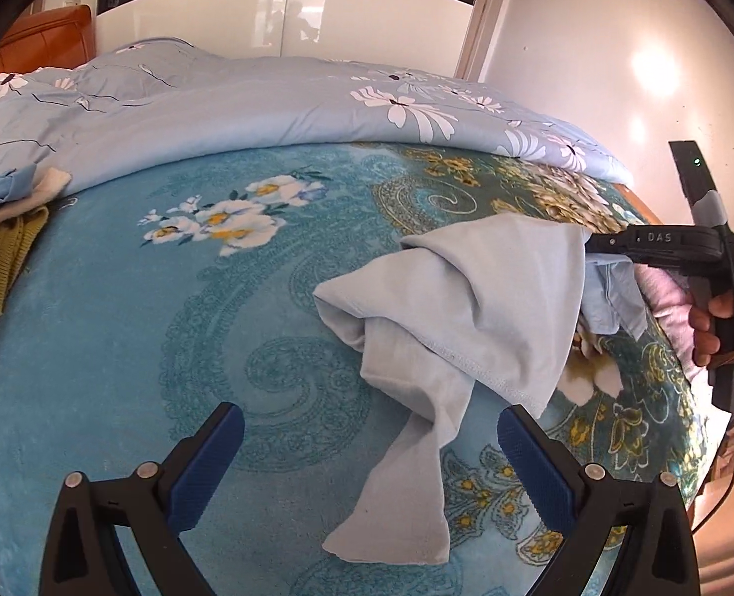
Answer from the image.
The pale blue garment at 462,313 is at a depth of 19.1 centimeters.
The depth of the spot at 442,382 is 17.7 centimeters.
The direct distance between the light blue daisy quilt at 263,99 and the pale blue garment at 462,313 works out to 53.4 centimeters.
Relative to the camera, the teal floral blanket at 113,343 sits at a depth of 19.4 centimeters.
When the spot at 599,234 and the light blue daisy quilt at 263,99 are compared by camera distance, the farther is the light blue daisy quilt at 263,99.
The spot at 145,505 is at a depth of 4.6 centimeters.
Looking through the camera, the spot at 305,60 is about 94.5 centimeters away.
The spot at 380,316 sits 18.9 centimeters from the camera.
